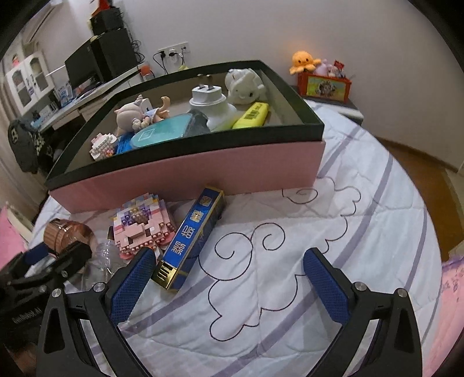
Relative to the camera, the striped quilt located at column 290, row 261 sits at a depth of 0.11 m.
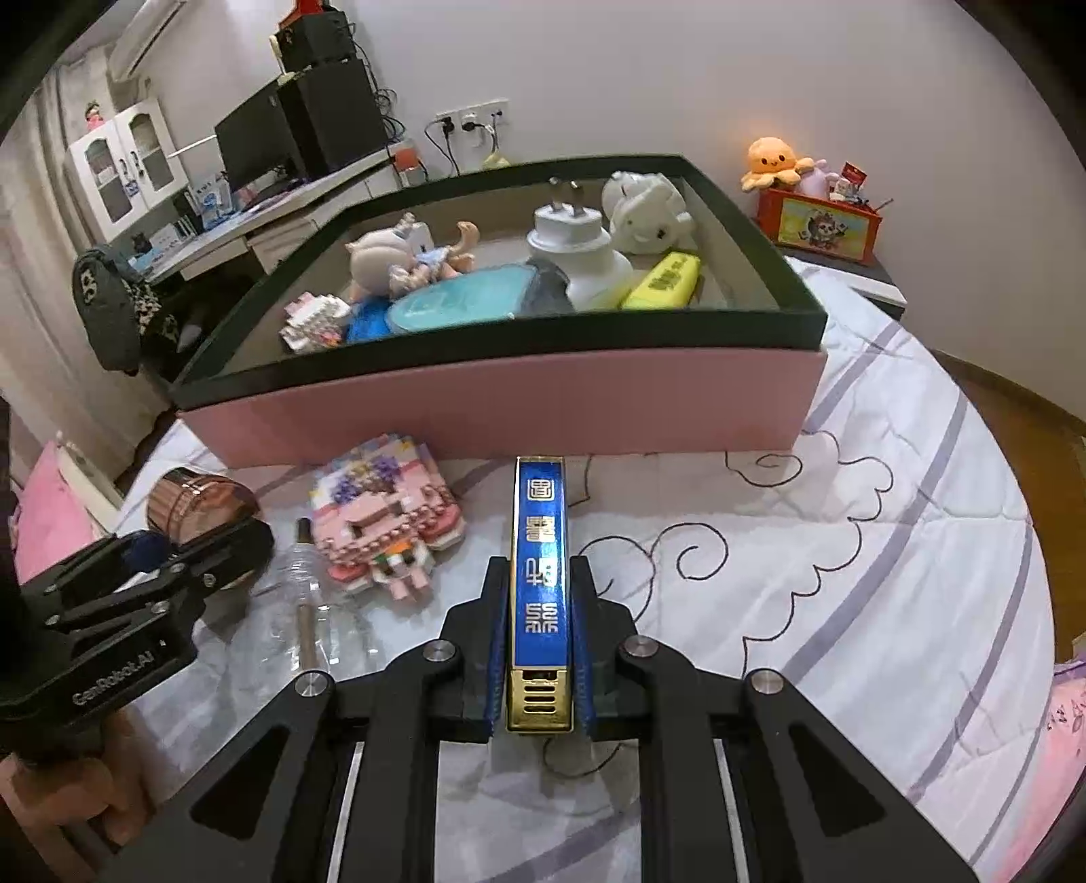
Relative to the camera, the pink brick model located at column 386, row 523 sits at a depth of 0.13 m.
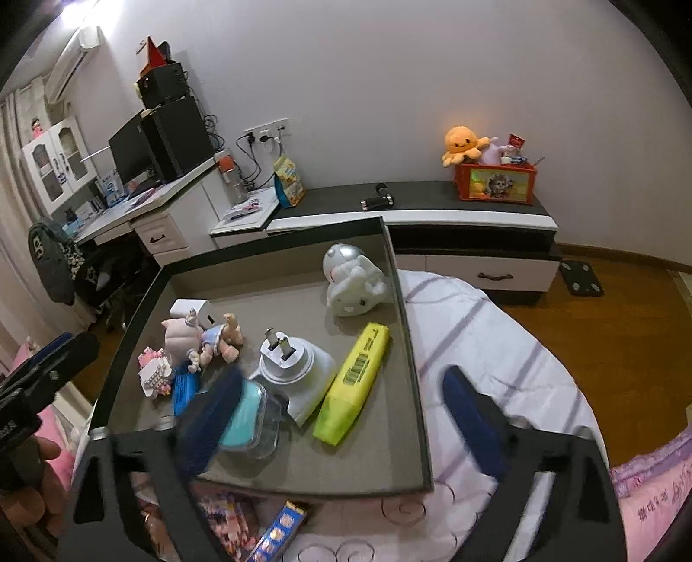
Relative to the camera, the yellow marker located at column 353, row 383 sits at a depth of 0.18 m.
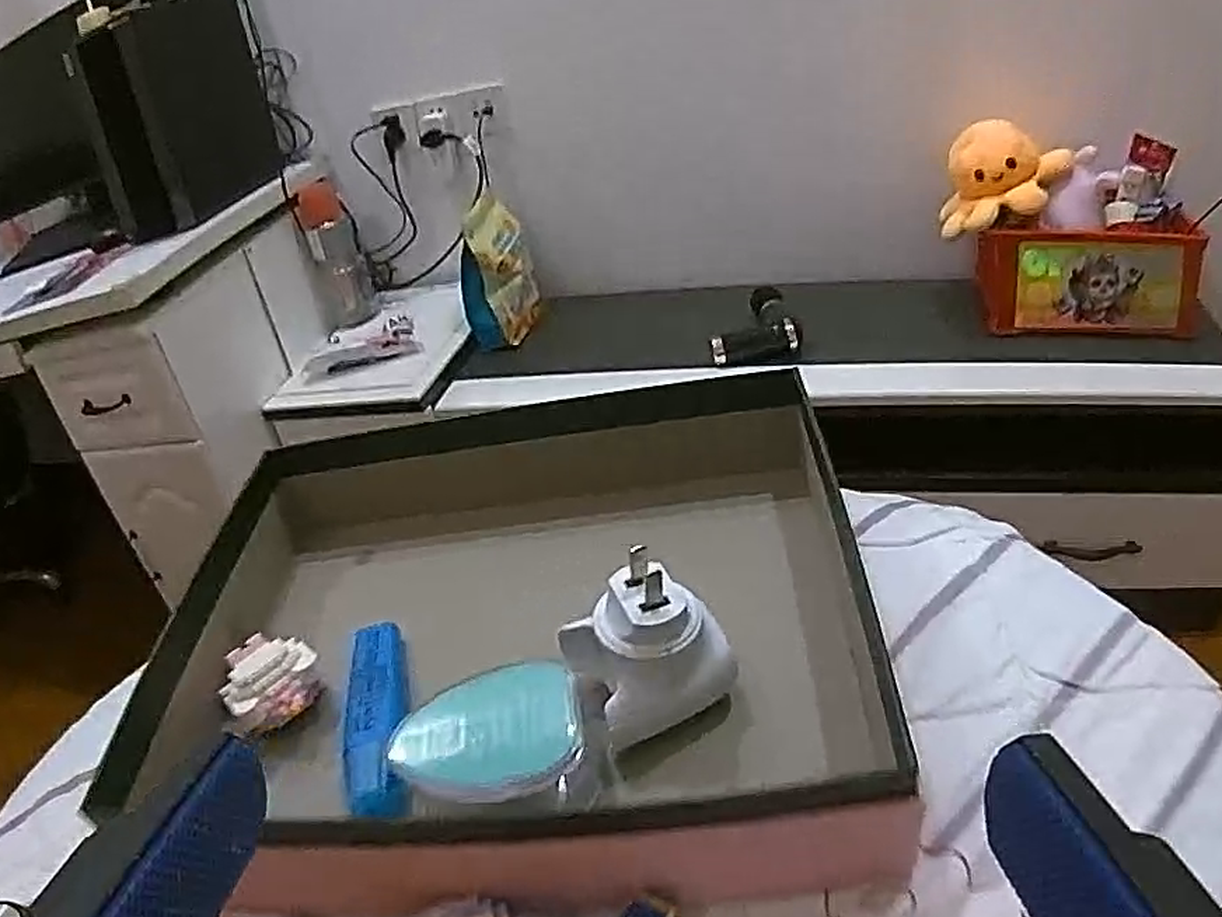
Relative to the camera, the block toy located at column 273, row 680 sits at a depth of 0.33 m.
